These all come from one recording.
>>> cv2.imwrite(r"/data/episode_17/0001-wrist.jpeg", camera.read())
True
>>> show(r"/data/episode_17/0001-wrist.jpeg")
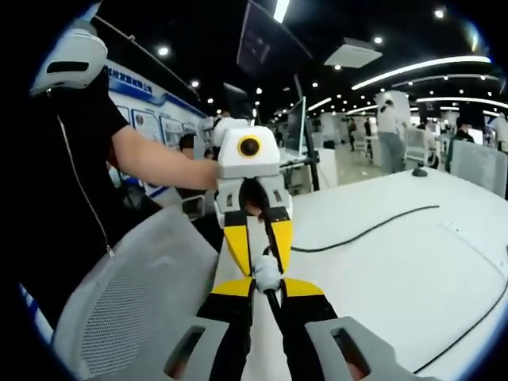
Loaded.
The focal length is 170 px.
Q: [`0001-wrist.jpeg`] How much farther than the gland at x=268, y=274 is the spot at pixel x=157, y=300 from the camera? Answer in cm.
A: Around 7.6cm
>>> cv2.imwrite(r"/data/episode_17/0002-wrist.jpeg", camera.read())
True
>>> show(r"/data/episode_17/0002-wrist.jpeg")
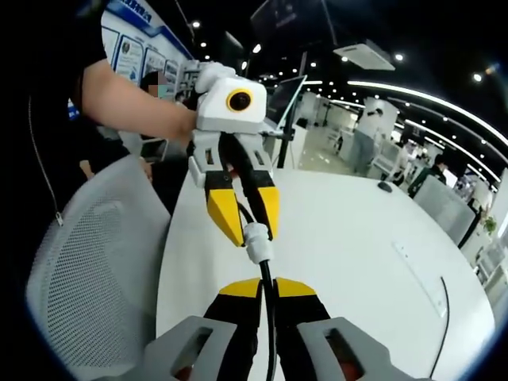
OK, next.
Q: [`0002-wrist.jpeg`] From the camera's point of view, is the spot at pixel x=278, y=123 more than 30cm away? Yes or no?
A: Yes
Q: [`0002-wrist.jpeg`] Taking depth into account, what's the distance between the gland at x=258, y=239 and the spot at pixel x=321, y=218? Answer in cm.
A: Around 35.5cm
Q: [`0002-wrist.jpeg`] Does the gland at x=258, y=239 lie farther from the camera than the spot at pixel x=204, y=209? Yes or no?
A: No
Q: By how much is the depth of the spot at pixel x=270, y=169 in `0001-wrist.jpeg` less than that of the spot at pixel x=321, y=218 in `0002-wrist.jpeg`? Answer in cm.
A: 22.0cm
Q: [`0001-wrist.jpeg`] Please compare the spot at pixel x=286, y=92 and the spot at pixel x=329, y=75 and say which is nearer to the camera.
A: The spot at pixel x=329, y=75
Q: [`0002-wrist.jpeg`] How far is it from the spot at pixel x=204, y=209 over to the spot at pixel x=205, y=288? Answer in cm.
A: Around 20.4cm
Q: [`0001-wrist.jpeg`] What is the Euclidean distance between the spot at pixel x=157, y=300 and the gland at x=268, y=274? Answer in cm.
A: Around 21.1cm
